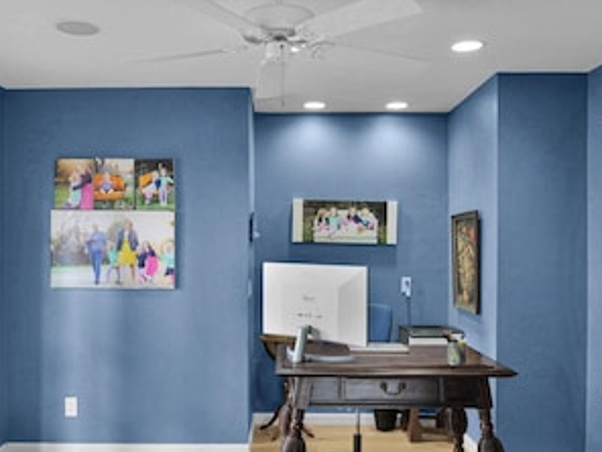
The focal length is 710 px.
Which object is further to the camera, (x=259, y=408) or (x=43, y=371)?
(x=259, y=408)

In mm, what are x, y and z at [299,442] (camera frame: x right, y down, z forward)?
(-6, 1021, 3292)

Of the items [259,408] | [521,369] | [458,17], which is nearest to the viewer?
[458,17]

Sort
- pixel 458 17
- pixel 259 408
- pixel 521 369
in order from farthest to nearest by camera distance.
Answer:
pixel 259 408, pixel 521 369, pixel 458 17

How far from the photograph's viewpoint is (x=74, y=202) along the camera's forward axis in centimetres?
468

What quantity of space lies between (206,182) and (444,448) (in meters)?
2.48

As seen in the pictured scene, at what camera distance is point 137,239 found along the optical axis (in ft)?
15.3

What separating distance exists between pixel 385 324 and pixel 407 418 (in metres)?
0.73

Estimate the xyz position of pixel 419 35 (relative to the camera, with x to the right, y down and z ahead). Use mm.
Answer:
(597, -955, 3620)

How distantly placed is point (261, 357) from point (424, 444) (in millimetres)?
1443

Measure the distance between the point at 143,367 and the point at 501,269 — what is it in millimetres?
2404

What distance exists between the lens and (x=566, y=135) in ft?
14.5

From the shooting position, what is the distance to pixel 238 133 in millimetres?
4741

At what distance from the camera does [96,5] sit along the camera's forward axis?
3.13 metres

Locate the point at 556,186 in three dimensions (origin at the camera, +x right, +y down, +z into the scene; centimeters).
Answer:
(157, -24, 441)

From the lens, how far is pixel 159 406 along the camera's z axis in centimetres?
468

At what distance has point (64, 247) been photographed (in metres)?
4.68

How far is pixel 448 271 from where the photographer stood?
18.9 feet

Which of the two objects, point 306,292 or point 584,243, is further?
point 584,243

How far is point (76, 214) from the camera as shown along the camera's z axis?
15.4ft

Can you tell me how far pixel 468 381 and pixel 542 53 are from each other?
190cm

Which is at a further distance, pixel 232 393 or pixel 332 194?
pixel 332 194

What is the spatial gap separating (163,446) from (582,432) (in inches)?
106
